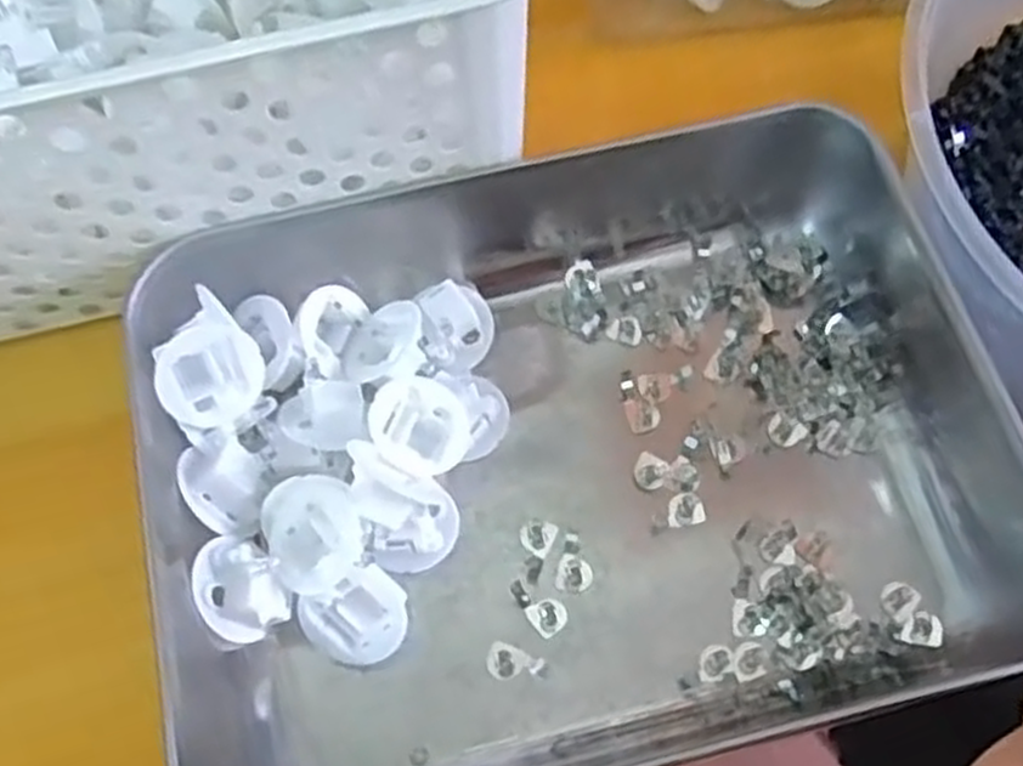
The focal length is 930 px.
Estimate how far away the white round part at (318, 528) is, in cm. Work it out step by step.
Opposite edges: (310, 475), (310, 596)
Actual span ~ 3.7 cm
Span in the image = 596 - 475 = 121 px
Distance = focal length * actual span / span in the image = 930 * 3.7 / 121 = 28.4 cm
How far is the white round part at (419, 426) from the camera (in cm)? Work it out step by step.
Opposite edges: (367, 424), (470, 424)
Actual span ~ 3.4 cm
Span in the image = 470 - 367 = 103 px
Distance = focal length * actual span / span in the image = 930 * 3.4 / 103 = 30.7 cm
